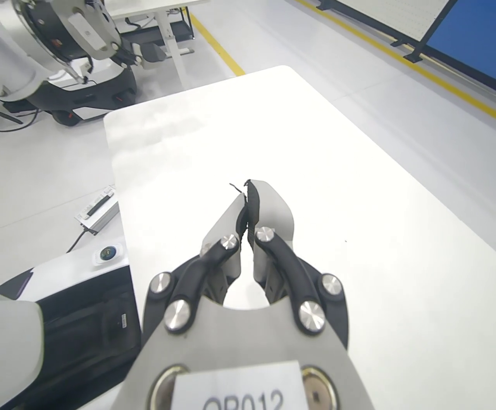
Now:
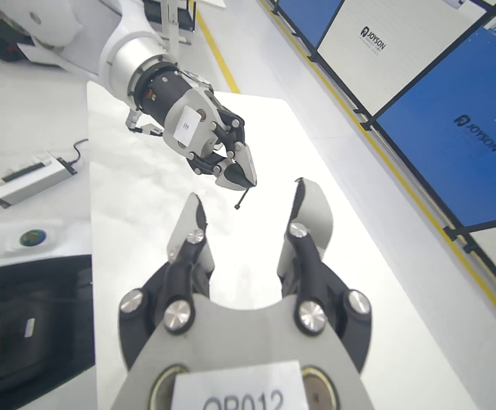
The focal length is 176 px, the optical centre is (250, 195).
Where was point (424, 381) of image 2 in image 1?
out of view
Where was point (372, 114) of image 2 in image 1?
[418, 39]
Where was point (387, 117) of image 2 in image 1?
[441, 34]
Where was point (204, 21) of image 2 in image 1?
[201, 23]
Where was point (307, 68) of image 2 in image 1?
[320, 20]
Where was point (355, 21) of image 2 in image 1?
out of view
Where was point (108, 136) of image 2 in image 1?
[124, 158]
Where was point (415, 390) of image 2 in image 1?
out of view
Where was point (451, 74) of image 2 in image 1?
out of view
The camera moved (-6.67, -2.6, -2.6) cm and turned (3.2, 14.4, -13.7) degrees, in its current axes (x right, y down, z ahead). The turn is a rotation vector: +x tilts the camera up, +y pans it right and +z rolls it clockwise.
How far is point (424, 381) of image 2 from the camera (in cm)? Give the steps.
Match in image 1: out of view, so can't triangulate
Depth ≈ 33.0 cm
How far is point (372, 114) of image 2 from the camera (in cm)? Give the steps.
Match in image 1: (418, 39)
Lens distortion: small
Corrected for the turn = (418, 39) rotated by (-3.2, -14.4, 13.7) degrees = (367, 111)
Disparity in x = 367 − 372 = -5 px, too small to triangulate
Depth ≈ 207.2 cm
